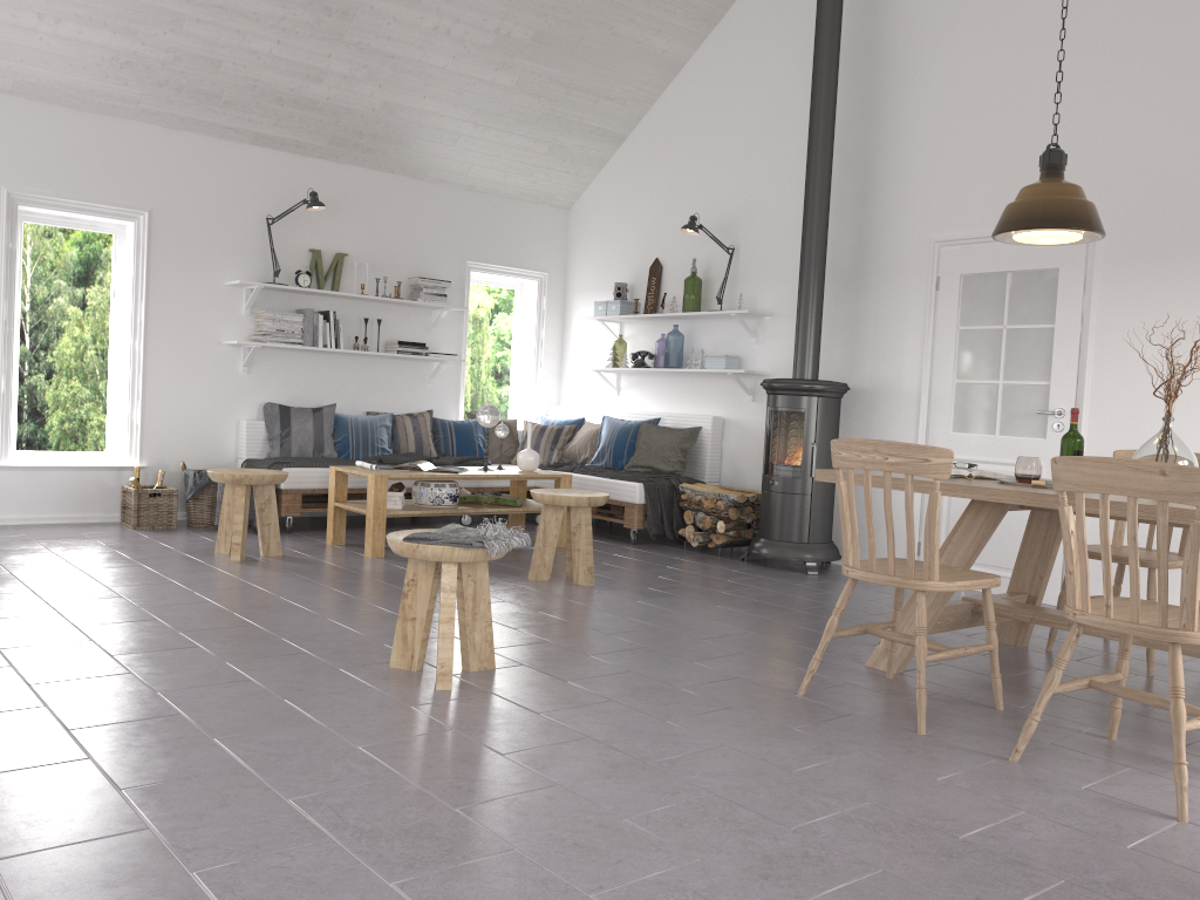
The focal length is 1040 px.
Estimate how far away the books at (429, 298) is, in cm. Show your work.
Edge pixels: (410, 296), (446, 301)
Physical size ≈ 28.8 cm
Size in the image = √((446 − 410)² + (301 − 296)²) = 36 px
Distance from the camera = focal length × physical size / size in the image = 1040 × 28.8 / 36 = 832.0 cm
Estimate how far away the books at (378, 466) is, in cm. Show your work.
Edge pixels: (354, 462), (402, 467)
Physical size ≈ 29.9 cm
Size in the image = √((402 − 354)² + (467 − 462)²) = 48 px
Distance from the camera = focal length × physical size / size in the image = 1040 × 29.9 / 48 = 647.8 cm
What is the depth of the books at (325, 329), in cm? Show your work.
Edge pixels: (325, 310), (326, 348)
Physical size ≈ 27.5 cm
Size in the image = √((326 − 325)² + (348 − 310)²) = 38 px
Distance from the camera = focal length × physical size / size in the image = 1040 × 27.5 / 38 = 752.6 cm
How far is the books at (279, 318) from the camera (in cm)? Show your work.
Edge pixels: (254, 317), (303, 318)
Physical size ≈ 34.9 cm
Size in the image = √((303 − 254)² + (318 − 317)²) = 49 px
Distance from the camera = focal length × physical size / size in the image = 1040 × 34.9 / 49 = 740.7 cm
